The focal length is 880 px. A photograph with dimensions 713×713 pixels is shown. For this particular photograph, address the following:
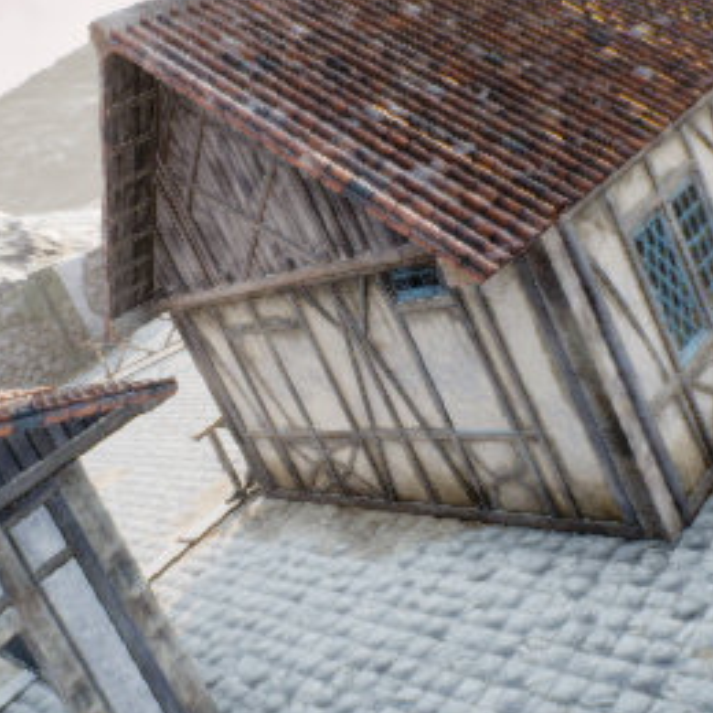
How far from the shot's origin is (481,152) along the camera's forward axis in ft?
24.0

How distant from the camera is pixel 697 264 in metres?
8.45

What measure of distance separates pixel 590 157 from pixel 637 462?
2.55 meters

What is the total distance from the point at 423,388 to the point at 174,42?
4082 mm

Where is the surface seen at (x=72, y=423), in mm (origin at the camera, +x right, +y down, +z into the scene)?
(-2143, 475, 6524)

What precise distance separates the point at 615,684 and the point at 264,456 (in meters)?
5.87

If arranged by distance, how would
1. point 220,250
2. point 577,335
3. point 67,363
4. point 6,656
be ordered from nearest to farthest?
1. point 577,335
2. point 220,250
3. point 6,656
4. point 67,363

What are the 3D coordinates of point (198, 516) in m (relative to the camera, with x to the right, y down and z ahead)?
(-2.25, 2.18, 12.51)

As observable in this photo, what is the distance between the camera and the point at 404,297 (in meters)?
8.31

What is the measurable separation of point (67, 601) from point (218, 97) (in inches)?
163

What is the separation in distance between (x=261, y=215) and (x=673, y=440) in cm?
426

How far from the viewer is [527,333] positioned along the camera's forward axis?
758cm

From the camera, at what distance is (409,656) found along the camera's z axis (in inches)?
311

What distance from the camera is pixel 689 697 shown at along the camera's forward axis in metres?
6.34

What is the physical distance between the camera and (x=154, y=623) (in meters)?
6.98

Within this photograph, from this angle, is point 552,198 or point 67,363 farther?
point 67,363

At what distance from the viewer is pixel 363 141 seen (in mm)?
7109

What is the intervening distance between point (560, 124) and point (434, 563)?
4387 millimetres

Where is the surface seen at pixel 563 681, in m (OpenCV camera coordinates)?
(1.50, 2.35, 6.93)

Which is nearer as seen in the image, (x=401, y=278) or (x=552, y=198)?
(x=552, y=198)

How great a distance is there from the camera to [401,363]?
348 inches

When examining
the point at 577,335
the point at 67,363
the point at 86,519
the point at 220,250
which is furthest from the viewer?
the point at 67,363
